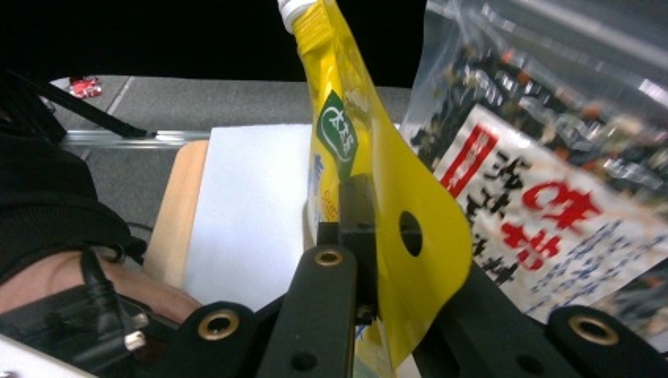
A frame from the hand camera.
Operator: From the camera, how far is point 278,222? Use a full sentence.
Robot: The camera is separated from point 278,222 by 32.9 cm.
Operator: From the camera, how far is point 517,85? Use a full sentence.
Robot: The camera is separated from point 517,85 by 15.2 cm.
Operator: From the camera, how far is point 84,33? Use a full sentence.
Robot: The camera is separated from point 84,33 by 112.6 cm.
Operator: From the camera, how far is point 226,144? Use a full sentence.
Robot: The camera is separated from point 226,144 by 39.4 cm.
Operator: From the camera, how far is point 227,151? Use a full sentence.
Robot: The camera is separated from point 227,151 by 38.6 cm.
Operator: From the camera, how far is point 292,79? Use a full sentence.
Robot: The camera is separated from point 292,79 by 137.0 cm.
